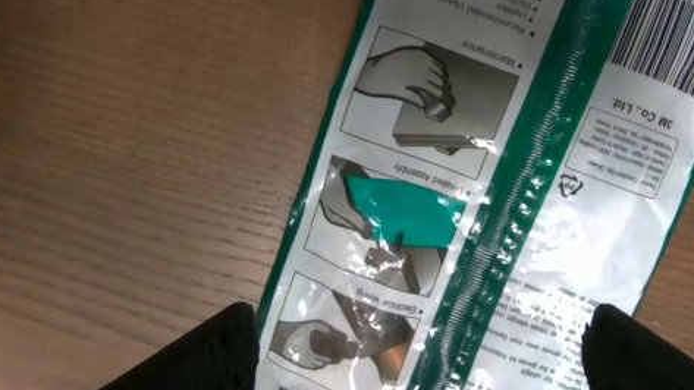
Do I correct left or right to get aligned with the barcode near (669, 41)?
right
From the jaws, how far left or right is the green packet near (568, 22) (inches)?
right 2.0 in
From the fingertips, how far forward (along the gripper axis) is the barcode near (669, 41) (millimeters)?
87 mm
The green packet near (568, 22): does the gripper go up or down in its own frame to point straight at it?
up
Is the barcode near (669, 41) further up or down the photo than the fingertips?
up
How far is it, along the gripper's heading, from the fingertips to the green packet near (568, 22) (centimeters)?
8.9 cm
